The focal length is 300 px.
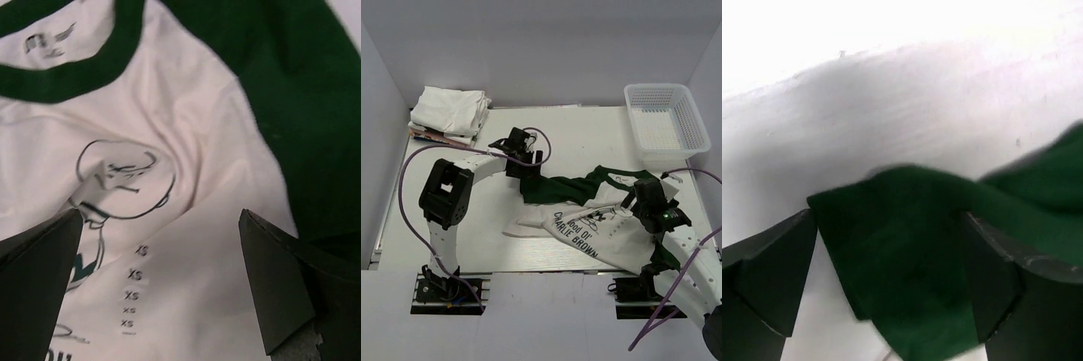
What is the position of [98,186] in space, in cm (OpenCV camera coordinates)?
(-6.2, 0.4, 22.4)

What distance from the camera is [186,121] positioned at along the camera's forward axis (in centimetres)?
21.6

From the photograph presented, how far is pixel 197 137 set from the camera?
0.709 feet

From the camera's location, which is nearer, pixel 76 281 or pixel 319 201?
pixel 319 201

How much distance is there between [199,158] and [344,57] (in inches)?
4.68

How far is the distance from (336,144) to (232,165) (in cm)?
7.1

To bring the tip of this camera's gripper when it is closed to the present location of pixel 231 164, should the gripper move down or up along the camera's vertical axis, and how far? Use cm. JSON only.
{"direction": "up", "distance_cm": 3.0}

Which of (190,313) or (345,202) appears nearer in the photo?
(345,202)

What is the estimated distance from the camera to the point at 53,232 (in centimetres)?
11.5

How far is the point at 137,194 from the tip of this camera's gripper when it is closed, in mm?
78

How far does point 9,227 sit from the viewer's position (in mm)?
228

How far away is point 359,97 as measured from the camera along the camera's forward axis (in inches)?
7.91

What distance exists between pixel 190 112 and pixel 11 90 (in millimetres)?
143

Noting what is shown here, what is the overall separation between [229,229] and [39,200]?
145mm

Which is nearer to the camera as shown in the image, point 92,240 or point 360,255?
point 360,255

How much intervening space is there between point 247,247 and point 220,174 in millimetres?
86

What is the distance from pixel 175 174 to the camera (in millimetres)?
220

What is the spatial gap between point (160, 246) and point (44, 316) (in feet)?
0.403

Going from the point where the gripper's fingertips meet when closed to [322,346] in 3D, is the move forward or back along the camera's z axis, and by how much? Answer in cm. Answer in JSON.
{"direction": "back", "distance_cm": 7.6}

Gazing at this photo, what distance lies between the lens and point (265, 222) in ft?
0.417

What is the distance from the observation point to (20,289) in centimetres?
9.0

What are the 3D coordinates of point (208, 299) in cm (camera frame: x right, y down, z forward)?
(2.2, 9.0, 22.4)

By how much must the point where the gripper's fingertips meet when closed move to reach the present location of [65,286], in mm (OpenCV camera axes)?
(-41, 28, -20)

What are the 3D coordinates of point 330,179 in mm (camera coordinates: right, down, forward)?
(104, -1, 205)

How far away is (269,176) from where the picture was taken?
213 millimetres
